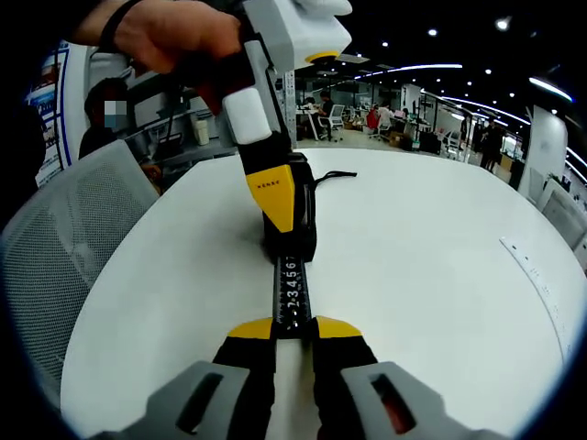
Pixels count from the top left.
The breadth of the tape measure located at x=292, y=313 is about 2.3 centimetres.
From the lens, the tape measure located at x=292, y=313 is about 11.6 centimetres away.
